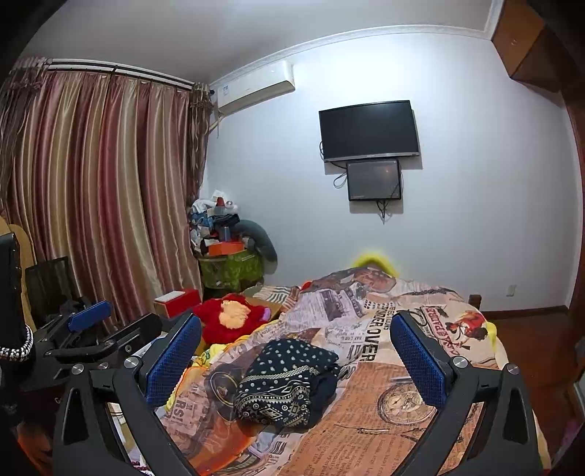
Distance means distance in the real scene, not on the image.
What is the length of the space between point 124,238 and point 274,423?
1659 millimetres

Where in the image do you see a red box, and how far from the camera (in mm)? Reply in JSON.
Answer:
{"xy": [178, 302], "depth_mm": 1162}

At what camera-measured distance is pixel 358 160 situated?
1532 mm

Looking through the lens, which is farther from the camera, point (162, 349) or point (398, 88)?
point (398, 88)

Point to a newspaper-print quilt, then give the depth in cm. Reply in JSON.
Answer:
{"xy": [365, 432], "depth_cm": 28.2}

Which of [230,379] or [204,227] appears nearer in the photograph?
[230,379]

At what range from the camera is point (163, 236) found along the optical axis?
1691 mm

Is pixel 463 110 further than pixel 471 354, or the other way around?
pixel 463 110

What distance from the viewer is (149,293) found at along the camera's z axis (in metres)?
1.51

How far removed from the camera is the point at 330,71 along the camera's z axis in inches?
57.93

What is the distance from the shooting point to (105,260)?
46.96 inches

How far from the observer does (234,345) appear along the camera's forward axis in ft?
1.93

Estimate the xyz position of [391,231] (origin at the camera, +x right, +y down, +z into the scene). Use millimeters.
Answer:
(720, -112, 1579)

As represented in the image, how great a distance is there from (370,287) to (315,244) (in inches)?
38.98

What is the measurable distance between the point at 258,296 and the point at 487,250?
5.561 ft

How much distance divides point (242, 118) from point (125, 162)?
1192mm

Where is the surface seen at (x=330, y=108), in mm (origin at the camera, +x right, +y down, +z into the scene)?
(287, -1121, 1562)

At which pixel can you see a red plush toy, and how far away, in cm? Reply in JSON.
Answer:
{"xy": [230, 315], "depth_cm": 81.2}

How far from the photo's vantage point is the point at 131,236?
55.80 inches

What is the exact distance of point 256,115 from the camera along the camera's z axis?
1866 millimetres
